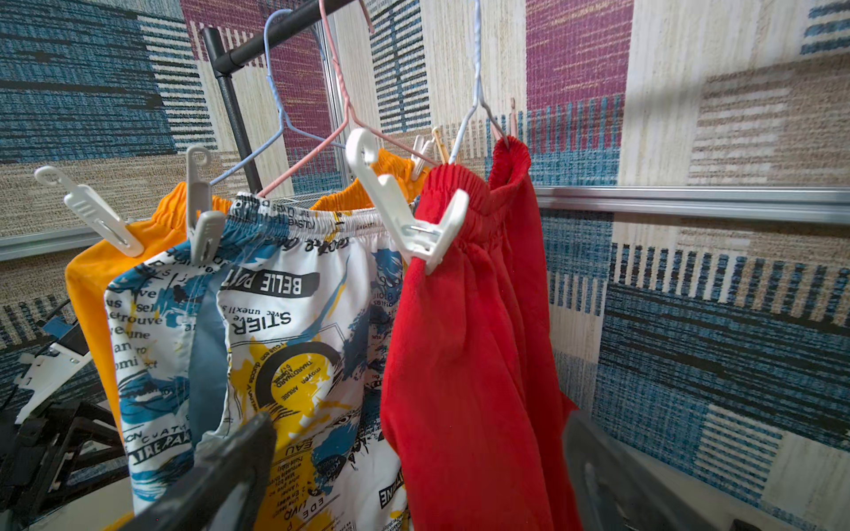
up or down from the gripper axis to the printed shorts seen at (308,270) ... down
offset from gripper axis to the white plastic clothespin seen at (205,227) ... left: 13.4 centimeters, up: 2.4 centimeters
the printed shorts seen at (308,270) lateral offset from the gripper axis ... left: 9.7 centimeters
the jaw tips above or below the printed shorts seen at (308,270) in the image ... below
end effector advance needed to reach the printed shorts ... 16.2 centimeters
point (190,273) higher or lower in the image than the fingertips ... higher
